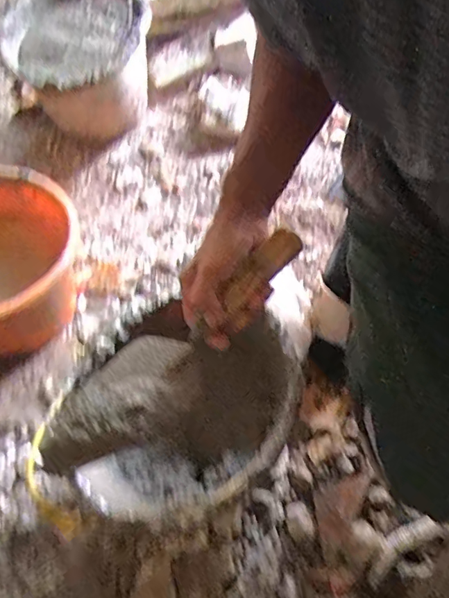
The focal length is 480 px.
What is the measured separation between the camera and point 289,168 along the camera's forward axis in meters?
0.45

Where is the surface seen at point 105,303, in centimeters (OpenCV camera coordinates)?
(-20.5, 0.8, 83.5)

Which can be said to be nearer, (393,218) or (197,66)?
(393,218)

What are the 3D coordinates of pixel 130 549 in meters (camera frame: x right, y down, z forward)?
(-0.129, 0.343, 0.655)

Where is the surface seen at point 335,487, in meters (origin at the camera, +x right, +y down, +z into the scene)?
(0.161, 0.274, 0.686)

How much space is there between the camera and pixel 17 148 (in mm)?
995

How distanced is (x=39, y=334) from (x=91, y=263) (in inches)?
6.01

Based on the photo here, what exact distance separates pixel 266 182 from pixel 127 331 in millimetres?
264

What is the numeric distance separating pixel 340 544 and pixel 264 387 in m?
0.25

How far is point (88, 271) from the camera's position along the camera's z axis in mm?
855

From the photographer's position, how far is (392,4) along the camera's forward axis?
1.097ft

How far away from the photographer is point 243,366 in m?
0.62

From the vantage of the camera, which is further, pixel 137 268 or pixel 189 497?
pixel 137 268

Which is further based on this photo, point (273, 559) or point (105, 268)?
point (105, 268)

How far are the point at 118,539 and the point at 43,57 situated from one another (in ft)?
2.61

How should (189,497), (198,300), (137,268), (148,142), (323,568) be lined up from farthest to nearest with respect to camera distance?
(148,142) > (137,268) > (323,568) > (189,497) > (198,300)

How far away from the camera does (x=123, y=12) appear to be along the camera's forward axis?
0.88 m

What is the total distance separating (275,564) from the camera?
64.9 centimetres

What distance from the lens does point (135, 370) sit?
455 millimetres

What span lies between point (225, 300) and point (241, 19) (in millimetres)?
819

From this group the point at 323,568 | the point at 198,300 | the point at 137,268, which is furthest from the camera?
the point at 137,268

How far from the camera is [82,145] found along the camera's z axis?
3.223 ft

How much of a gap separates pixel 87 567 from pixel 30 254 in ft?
1.66
